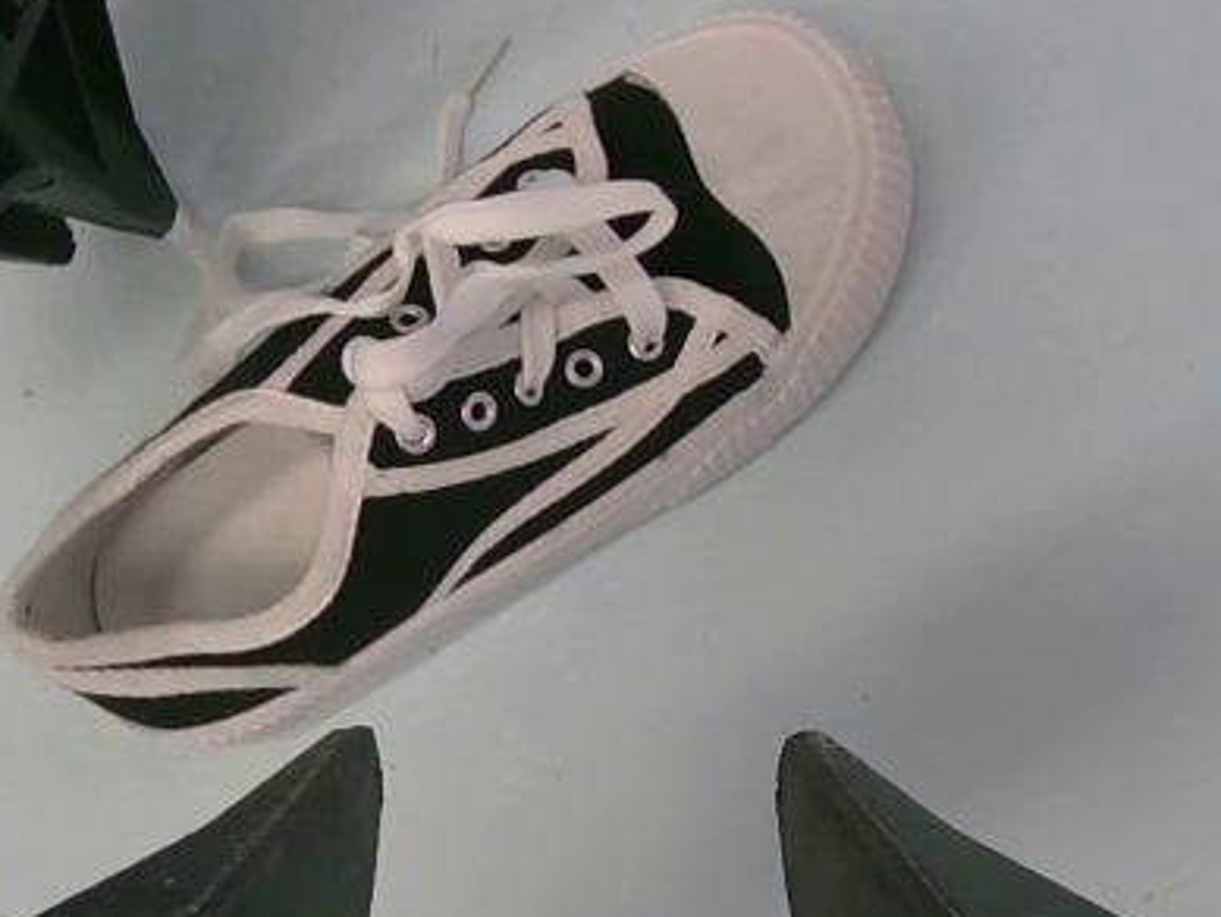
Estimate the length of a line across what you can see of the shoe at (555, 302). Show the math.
Physical size ~ 23.2 cm
Endpoints: (6, 626), (888, 107)
Apparent size = sqrt((888 - 6)**2 + (626 - 107)**2) = 1023 px
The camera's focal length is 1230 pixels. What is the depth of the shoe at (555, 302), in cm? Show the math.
Depth = focal length * physical size / apparent size = 1230 * 23.2 / 1023 = 27.9 cm
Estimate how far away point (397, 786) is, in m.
0.34
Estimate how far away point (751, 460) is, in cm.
32.5
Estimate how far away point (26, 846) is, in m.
0.36
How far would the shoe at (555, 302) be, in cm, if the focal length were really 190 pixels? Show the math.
Depth = focal length * physical size / apparent size = 190 * 23.2 / 1023 = 4.3 cm
